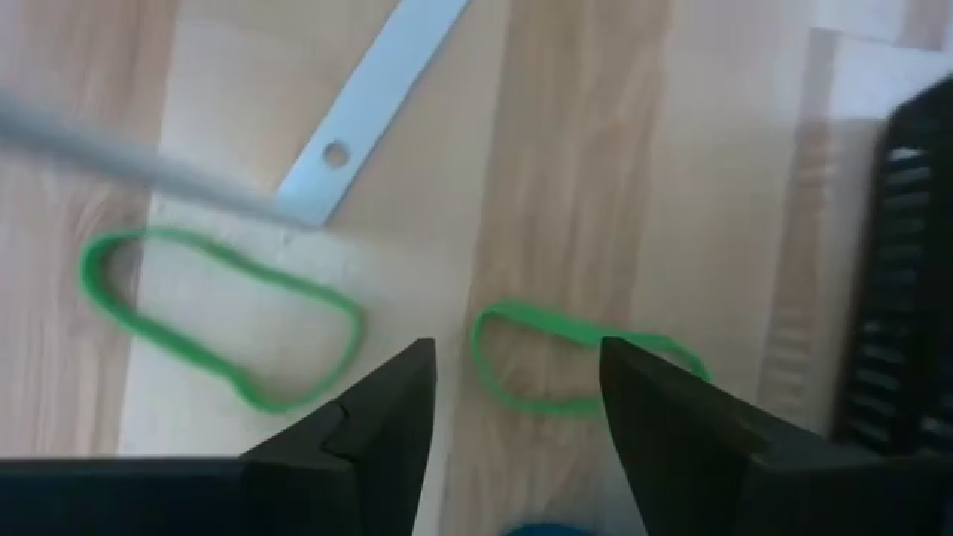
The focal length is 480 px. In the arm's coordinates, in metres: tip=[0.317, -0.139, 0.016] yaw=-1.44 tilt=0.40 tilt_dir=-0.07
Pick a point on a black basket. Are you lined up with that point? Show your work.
Black basket: at (895, 401)
Spot straight below the gripper: (508, 344)
Offset right in the picture ≈ 0.097 m
Offset up in the picture ≈ -0.013 m
Picture right, in the arm's axes = (cos(yaw), sin(yaw)) = (cos(-1.44), sin(-1.44)) = (0.130, -0.991)
Picture up, in the arm's axes = (-sin(yaw), cos(yaw)) = (0.991, 0.130)
Move = offset right × picture right + offset up × picture up = 0.097 × (0.130, -0.991) + (-0.013) × (0.991, 0.130) = (0.000, -0.098) m
Goal = tip + move = (0.317, -0.139) + (0.000, -0.098) = (0.317, -0.237) m
Length of the move = √(0.000² + (-0.098)²) = 0.098 m
Lined up (within 0.02 m)? 0.098 ≥ 0.02, so no
